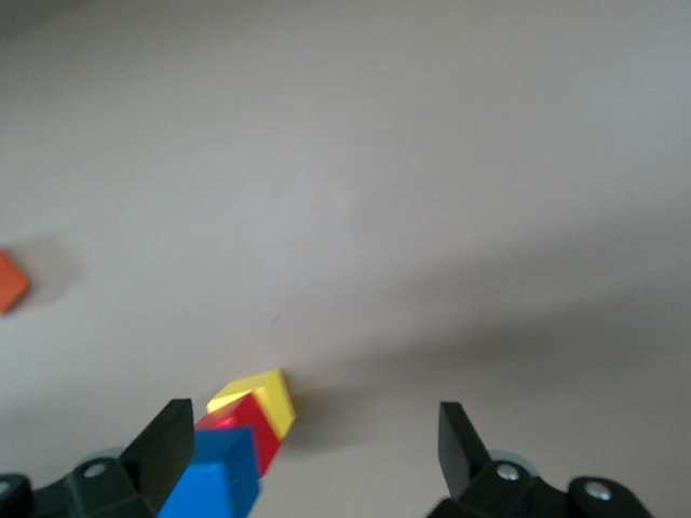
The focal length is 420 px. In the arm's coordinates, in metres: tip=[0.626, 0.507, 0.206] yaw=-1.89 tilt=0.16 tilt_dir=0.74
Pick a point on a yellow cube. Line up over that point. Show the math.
Yellow cube: pixel (267, 385)
Going straight down, the gripper lands at: (365, 319)
Error right in the picture ≈ -0.079 m
Error up in the picture ≈ -0.049 m
Picture right, in the arm's axes = (cos(yaw), sin(yaw)) = (cos(-1.89), sin(-1.89)) = (-0.314, -0.949)
Picture up, in the arm's axes = (-sin(yaw), cos(yaw)) = (0.949, -0.314)
Move = error right · picture right + error up · picture up = -0.079 · (-0.314, -0.949) + (-0.049) · (0.949, -0.314) = (-0.022, 0.090) m
Goal = tip + move = (0.626, 0.507) + (-0.022, 0.090) = (0.604, 0.597) m
Length of the move = √((-0.022)² + 0.090²) = 0.093 m
Lined up before moving (within 0.02 m)? 0.093 ≥ 0.02, so no
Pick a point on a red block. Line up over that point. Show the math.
Red block: pixel (243, 412)
Going straight down, the gripper lands at: (365, 319)
Error right in the picture ≈ -0.082 m
Error up in the picture ≈ -0.054 m
Picture right, in the arm's axes = (cos(yaw), sin(yaw)) = (cos(-1.89), sin(-1.89)) = (-0.314, -0.949)
Picture up, in the arm's axes = (-sin(yaw), cos(yaw)) = (0.949, -0.314)
Move = error right · picture right + error up · picture up = -0.082 · (-0.314, -0.949) + (-0.054) · (0.949, -0.314) = (-0.025, 0.095) m
Goal = tip + move = (0.626, 0.507) + (-0.025, 0.095) = (0.601, 0.602) m
Length of the move = √((-0.025)² + 0.095²) = 0.098 m
Lined up before moving (within 0.02 m)? 0.098 ≥ 0.02, so no
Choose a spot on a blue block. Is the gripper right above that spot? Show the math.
Blue block: pixel (217, 486)
Going straight down, the gripper lands at: (365, 319)
Error right in the picture ≈ -0.068 m
Error up in the picture ≈ -0.065 m
Picture right, in the arm's axes = (cos(yaw), sin(yaw)) = (cos(-1.89), sin(-1.89)) = (-0.314, -0.949)
Picture up, in the arm's axes = (-sin(yaw), cos(yaw)) = (0.949, -0.314)
Move = error right · picture right + error up · picture up = -0.068 · (-0.314, -0.949) + (-0.065) · (0.949, -0.314) = (-0.040, 0.085) m
Goal = tip + move = (0.626, 0.507) + (-0.040, 0.085) = (0.586, 0.592) m
Length of the move = √((-0.040)² + 0.085²) = 0.094 m
Lined up (within 0.02 m)? 0.094 ≥ 0.02, so no
